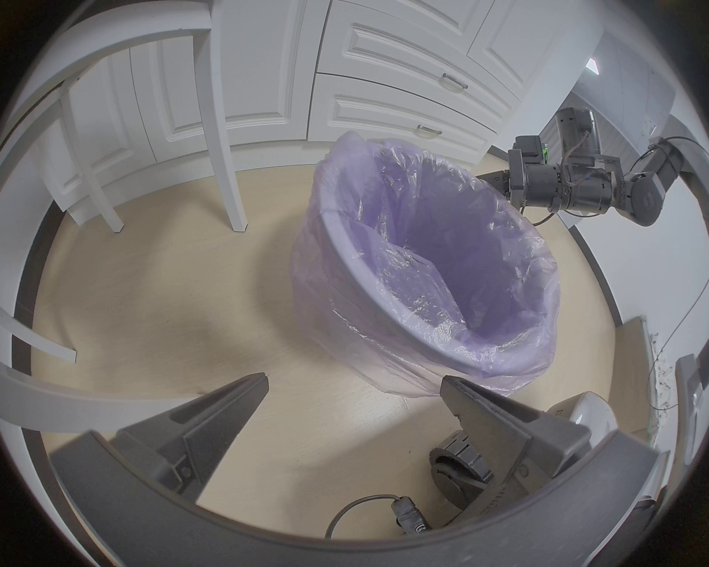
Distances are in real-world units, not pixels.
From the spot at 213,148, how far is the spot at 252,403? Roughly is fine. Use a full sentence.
The spot at 213,148 and the spot at 252,403 are 315 millimeters apart.
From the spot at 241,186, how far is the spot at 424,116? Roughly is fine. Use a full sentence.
The spot at 241,186 and the spot at 424,116 are 578 millimeters apart.
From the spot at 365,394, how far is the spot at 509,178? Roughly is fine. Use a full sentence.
The spot at 365,394 and the spot at 509,178 are 372 millimeters apart.
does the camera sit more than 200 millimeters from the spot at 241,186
yes
